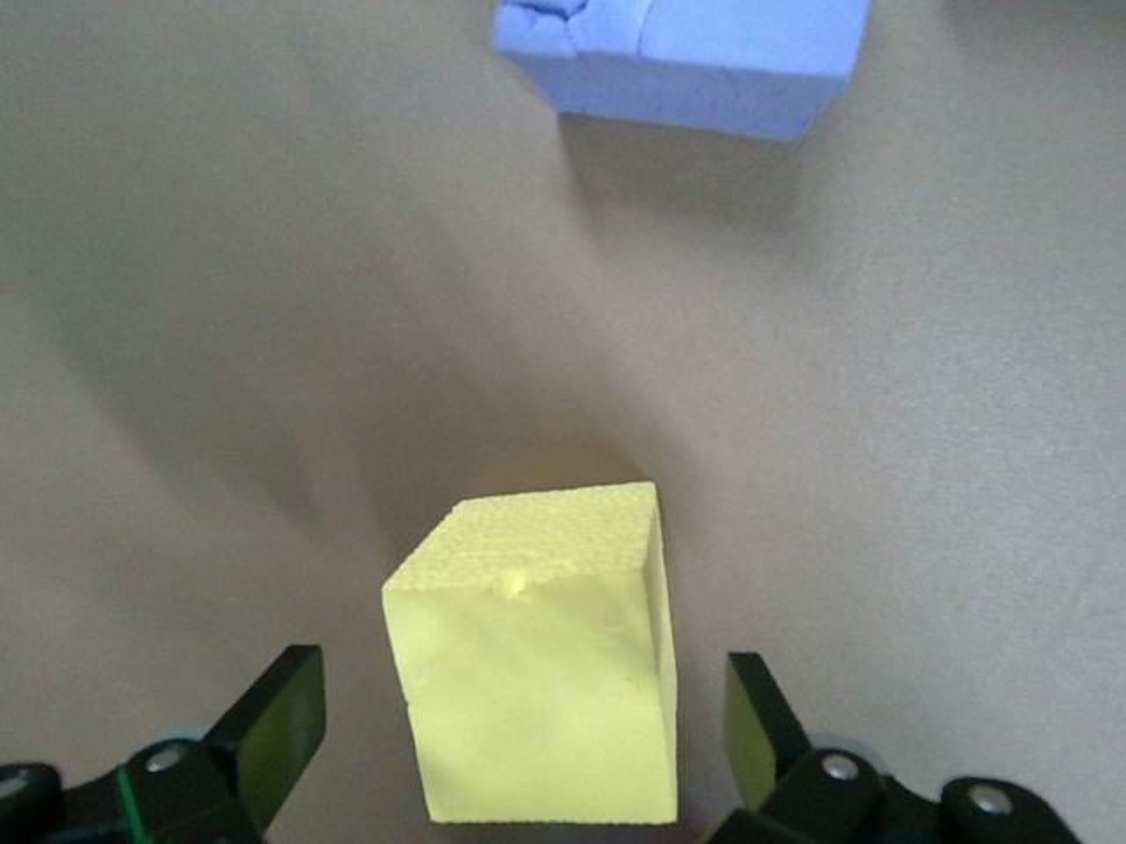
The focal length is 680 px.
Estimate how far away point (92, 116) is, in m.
0.194
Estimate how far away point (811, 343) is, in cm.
17.8
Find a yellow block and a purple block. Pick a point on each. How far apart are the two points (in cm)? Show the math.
Yellow block: pixel (537, 677), depth ≈ 14.7 cm
Purple block: pixel (685, 60), depth ≈ 11.5 cm
Gap across the image ≈ 12.0 cm
Depth gap = 14.7 − 11.5 = 3.2 cm
Total distance = √(gap across the image² + depth gap²) = √(12.0² + 3.2²) = 12.4 cm
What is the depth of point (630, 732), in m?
0.147
